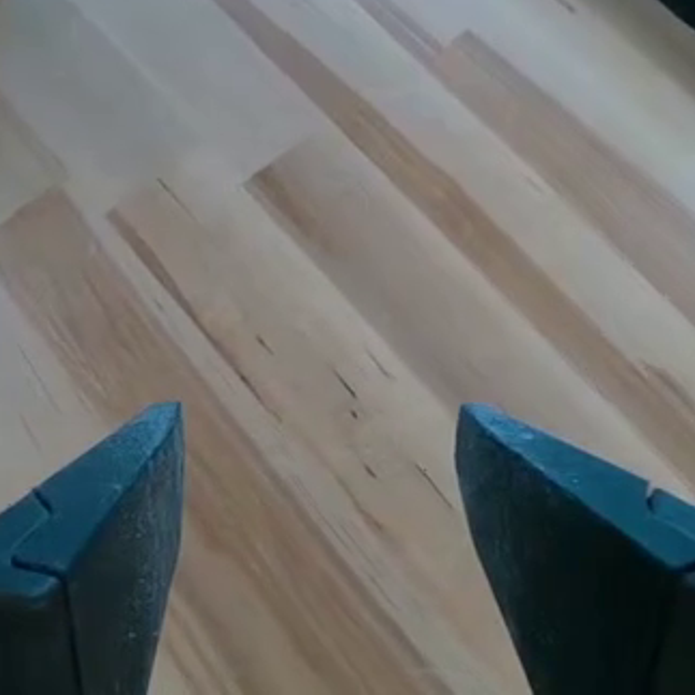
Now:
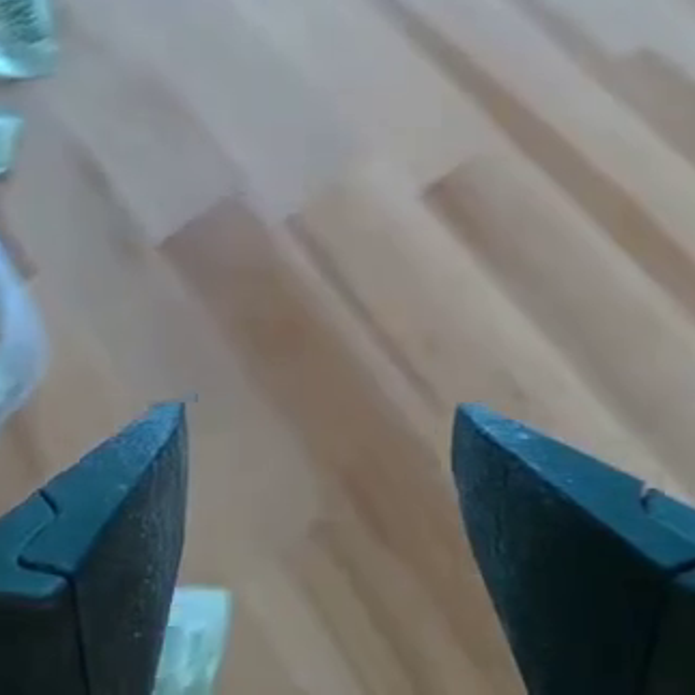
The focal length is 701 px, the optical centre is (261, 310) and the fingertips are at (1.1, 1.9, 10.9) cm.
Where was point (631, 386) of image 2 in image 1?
[457, 372]
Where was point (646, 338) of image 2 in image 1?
[470, 324]
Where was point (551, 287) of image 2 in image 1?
[378, 275]
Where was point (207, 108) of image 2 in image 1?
[25, 96]
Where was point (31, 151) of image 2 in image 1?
out of view
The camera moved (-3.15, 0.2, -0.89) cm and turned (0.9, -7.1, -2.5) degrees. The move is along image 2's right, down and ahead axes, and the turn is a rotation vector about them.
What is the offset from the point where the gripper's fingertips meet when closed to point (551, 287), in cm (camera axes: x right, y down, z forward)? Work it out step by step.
In image 1: (378, 275)
Lens distortion: small
Corrected for the turn = (378, 275) rotated by (-0.9, 7.1, 2.5) degrees = (471, 292)
Shift in x = 471 − 551 = -80 px
Pixels from centre = 471 − 261 = 210 px
Depth = (focal length × move right − pixels from centre × move ahead) / shift = (701 × (-3.15) − 210 × (-0.89)) / (-80) = (-2208.15 − (-186.9)) / (-80) = -2021.25 / (-80) = 25.3 cm
Right of the camera = (x − centre x) × depth / focal length = (551 − 261) × 25.3 / 701 = 10.5 cm
Down from the camera = (y − centre y) × depth / focal length = (287 − 310) × 25.3 / 701 = -0.8 cm
From the fingertips = (right, down, depth) − fingertips = (10.5, -0.8, 25.3) − (1.1, 1.9, 10.9) = (9.4, -2.7, 14.4) cm
Would the fingertips close on that exact spot? no
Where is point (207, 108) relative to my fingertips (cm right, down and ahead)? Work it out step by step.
In image 1: (25, 96)
Lens distortion: small
Corrected for the turn = (25, 96) rotated by (-0.9, 7.1, 2.5) degrees = (128, 107)
Shift in x = 128 − 207 = -79 px
Pixels from centre = 128 − 261 = -133 px
Depth = (focal length × move right − pixels from centre × move ahead) / shift = (701 × (-3.15) − (-133) × (-0.89)) / (-79) = (-2208.15 − 118.37) / (-79) = -2326.52 / (-79) = 29.4 cm
Right of the camera = (x − centre x) × depth / focal length = (207 − 261) × 29.4 / 701 = -2.3 cm
Down from the camera = (y − centre y) × depth / focal length = (108 − 310) × 29.4 / 701 = -8.5 cm
From the fingertips = (right, down, depth) − fingertips = (-2.3, -8.5, 29.4) − (1.1, 1.9, 10.9) = (-3.4, -10.4, 18.5) cm
Would the fingertips close on that exact spot? no
